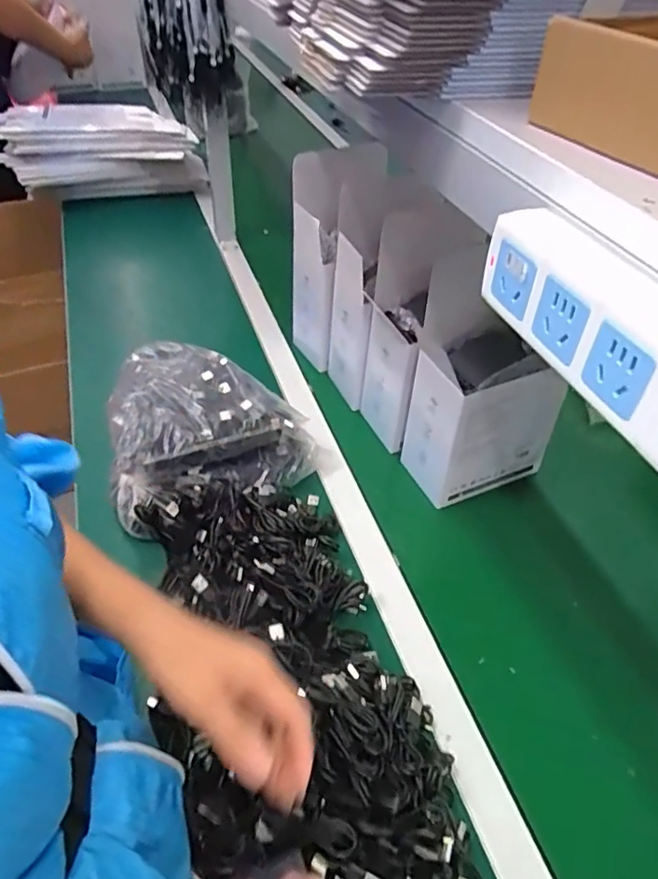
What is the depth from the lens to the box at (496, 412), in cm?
73.1
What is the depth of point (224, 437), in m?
0.681
